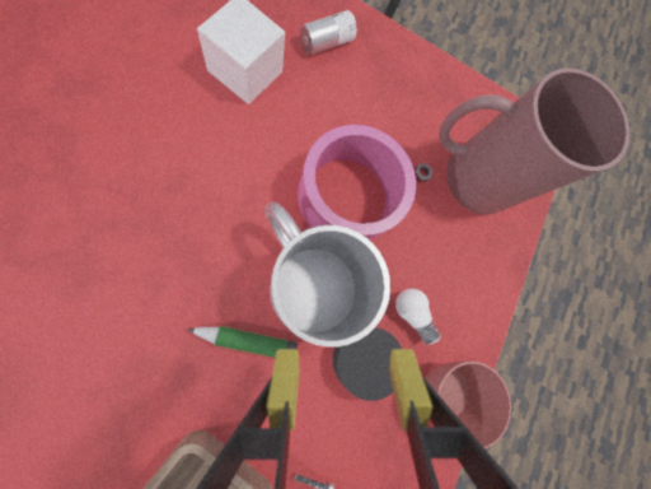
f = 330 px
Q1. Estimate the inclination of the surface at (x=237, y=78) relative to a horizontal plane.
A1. 90°

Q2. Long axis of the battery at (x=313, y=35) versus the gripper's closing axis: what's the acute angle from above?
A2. 29°

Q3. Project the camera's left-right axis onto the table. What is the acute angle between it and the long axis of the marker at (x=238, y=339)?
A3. 13°

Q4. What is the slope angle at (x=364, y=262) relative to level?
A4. 90°

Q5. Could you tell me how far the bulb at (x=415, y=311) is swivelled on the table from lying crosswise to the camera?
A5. 60°

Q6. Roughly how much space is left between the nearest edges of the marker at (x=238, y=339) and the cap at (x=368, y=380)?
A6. 3.2 cm

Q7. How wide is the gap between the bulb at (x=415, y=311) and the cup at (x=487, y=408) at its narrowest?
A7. 1.9 cm

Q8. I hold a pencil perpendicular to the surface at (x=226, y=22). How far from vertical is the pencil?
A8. 0°

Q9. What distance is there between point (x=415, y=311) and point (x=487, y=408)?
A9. 10.0 cm

